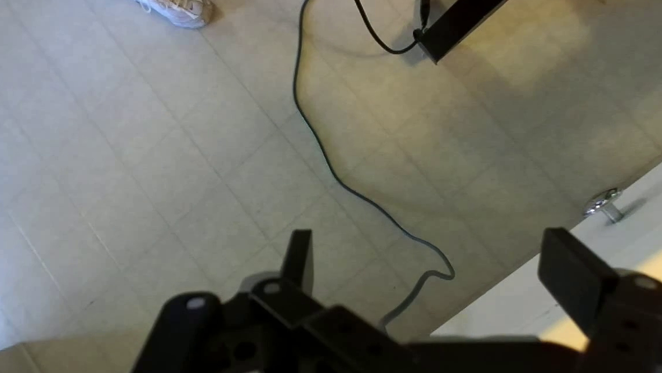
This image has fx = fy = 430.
Of the spot at pixel x=14, y=213 and the spot at pixel x=576, y=240, the one nearer the lens is the spot at pixel x=576, y=240.
The actual distance between the spot at pixel x=224, y=136 and the spot at pixel x=545, y=125 is close to 0.890 meters.
From where the picture was taken, the spot at pixel x=545, y=125 is about 1.036 meters away.
Judging by eye, the spot at pixel x=224, y=136 is 1.296 meters from the camera.
Measured point to point, the spot at pixel x=576, y=240 and the spot at pixel x=306, y=298 are 0.093 meters apart.
From the lens, the spot at pixel x=434, y=217 is about 1.107 meters away.
Measured in 3D, the distance from the spot at pixel x=568, y=35 to the spot at pixel x=434, y=217 is 0.555 meters.
The z-distance from the camera to the spot at pixel x=306, y=298 is 0.111 meters.
